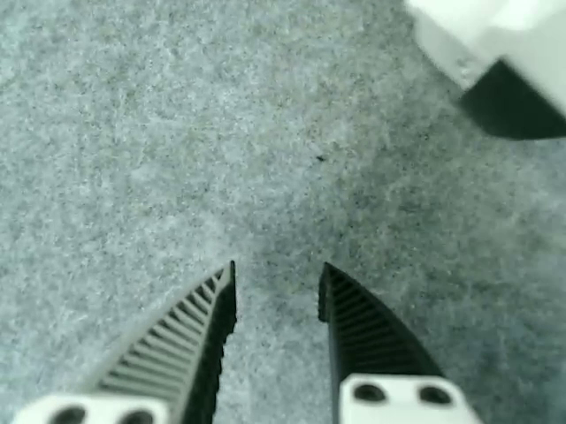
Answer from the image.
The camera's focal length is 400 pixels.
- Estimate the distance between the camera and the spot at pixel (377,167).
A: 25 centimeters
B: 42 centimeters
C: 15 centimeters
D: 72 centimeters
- C
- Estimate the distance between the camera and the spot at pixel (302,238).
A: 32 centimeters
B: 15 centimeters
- B
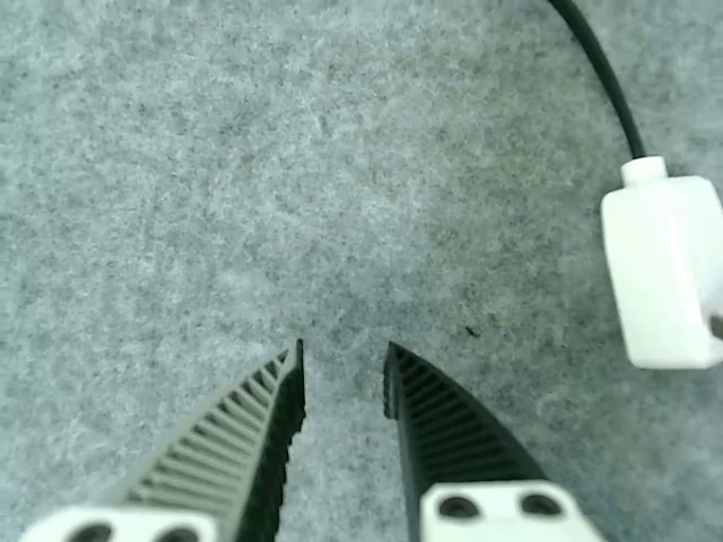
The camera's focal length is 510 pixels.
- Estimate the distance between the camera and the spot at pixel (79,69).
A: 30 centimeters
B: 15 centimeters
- B
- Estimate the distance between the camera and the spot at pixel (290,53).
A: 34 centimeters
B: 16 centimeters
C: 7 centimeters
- B
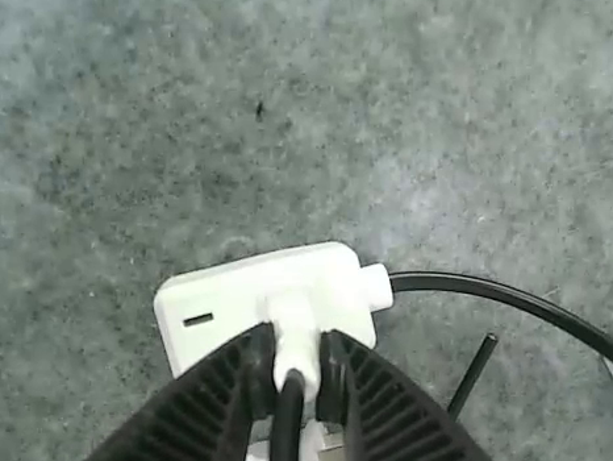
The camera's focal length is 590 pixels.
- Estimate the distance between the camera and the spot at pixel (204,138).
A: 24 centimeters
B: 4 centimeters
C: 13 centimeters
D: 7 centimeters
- C
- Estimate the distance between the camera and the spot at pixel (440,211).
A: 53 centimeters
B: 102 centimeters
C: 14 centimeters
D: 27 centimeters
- C
